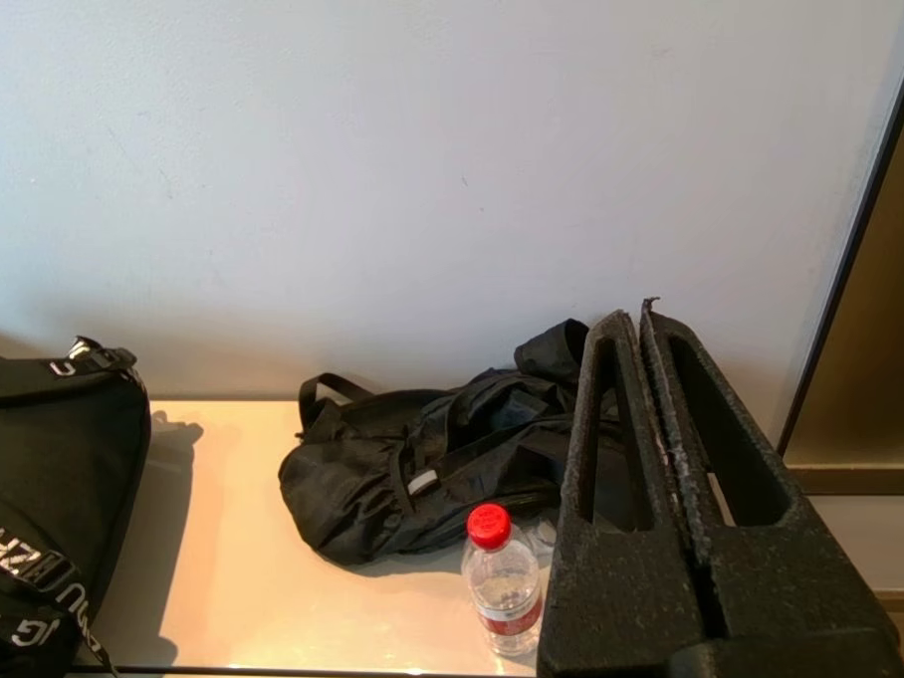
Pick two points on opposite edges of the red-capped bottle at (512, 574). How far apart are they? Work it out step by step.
Physical size ≈ 5.8 cm
Edge pixels: (470, 590), (537, 566)
Size in pixels = sqrt((537 - 470)^2 + (590 - 566)^2) = 71 px
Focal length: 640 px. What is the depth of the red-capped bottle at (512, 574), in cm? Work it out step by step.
Depth = focal length * physical size / size in pixels = 640 * 5.8 / 71 = 52.3 cm
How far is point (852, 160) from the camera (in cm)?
57.8
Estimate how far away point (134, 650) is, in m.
0.644
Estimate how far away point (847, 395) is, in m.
0.868
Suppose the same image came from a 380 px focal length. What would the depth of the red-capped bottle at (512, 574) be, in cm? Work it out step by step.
Depth = focal length * physical size / size in pixels = 380 * 5.8 / 71 = 31.0 cm
